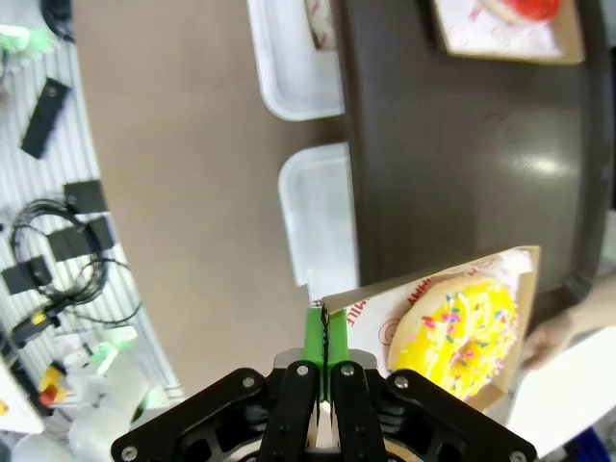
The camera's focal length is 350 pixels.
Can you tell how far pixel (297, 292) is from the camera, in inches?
20.1 in
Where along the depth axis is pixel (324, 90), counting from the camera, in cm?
40.9 cm
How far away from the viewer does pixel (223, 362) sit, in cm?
53.7 cm
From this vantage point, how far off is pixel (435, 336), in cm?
16.3 cm
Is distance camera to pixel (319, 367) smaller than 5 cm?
no
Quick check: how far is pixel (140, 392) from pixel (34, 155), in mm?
530 mm
